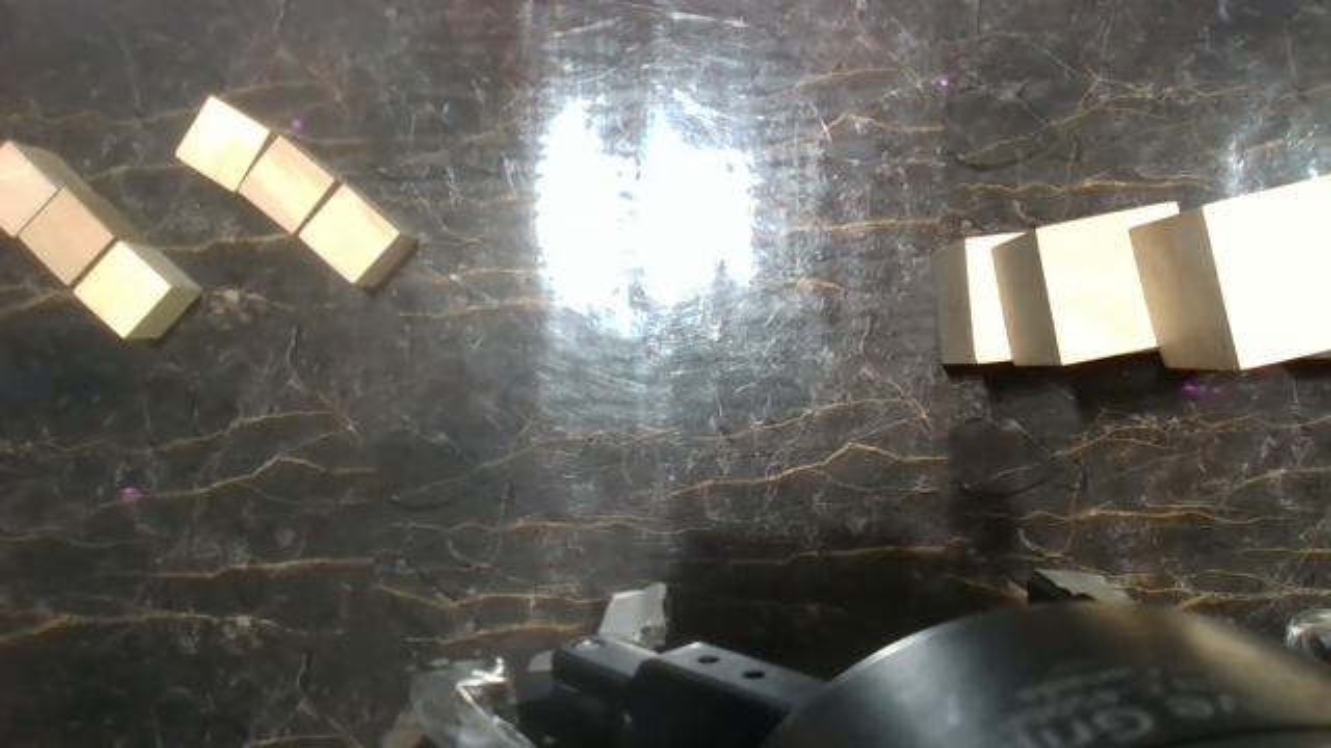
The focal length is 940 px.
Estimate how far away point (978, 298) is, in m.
0.374
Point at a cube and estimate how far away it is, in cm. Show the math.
Position in the image: (1069, 283)
Opposite edges: (1083, 219), (1108, 356)
Size in pixels = √((1108 − 1083)² + (356 − 219)²) = 139 px
Real size ≈ 4.8 cm
Distance from the camera = focal length × real size ÷ size in pixels = 940 × 4.8 ÷ 139 = 32.5 cm
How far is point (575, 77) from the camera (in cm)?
42.1
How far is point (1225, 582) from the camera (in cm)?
42.5
